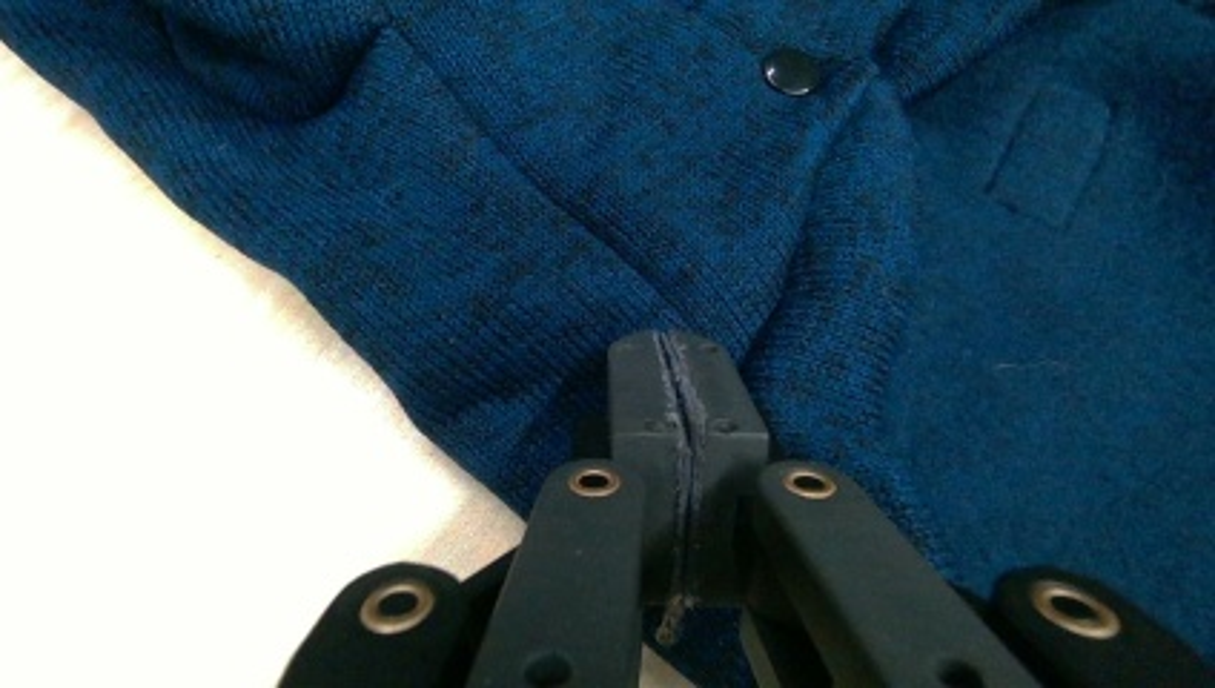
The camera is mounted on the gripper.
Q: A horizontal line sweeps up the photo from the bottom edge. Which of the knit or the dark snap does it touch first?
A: The knit
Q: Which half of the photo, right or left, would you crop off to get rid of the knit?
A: Right
